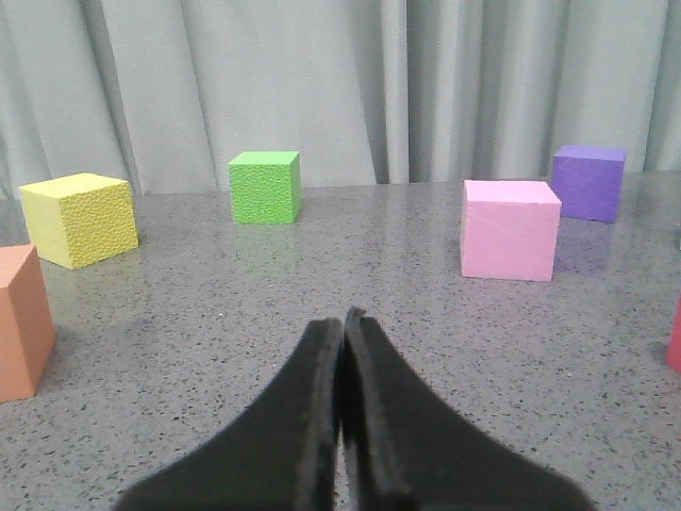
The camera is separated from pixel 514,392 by 26 centimeters.
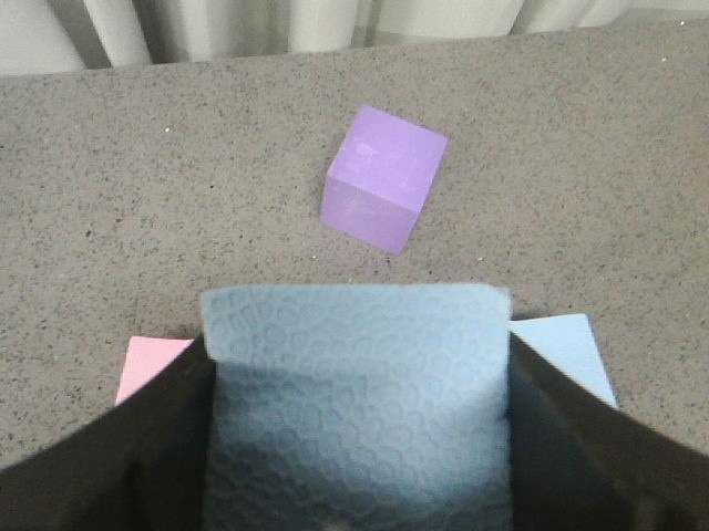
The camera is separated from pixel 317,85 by 42 centimeters.
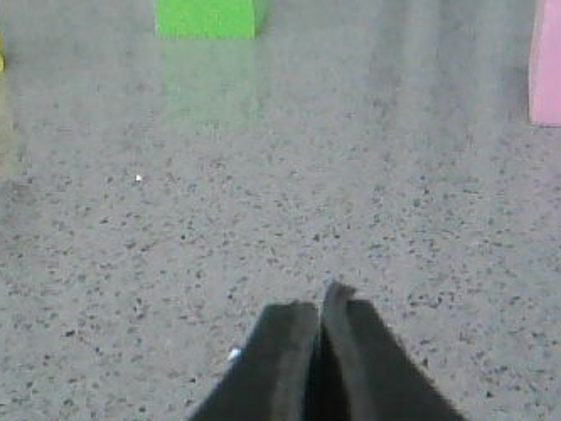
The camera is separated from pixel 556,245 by 28 centimeters.
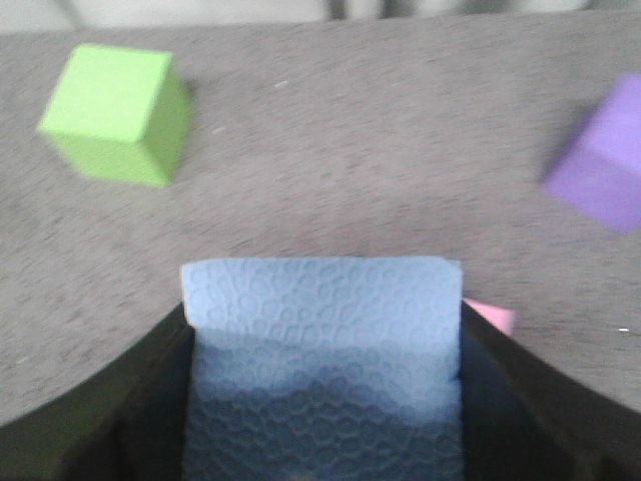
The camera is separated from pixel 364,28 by 39 centimeters.
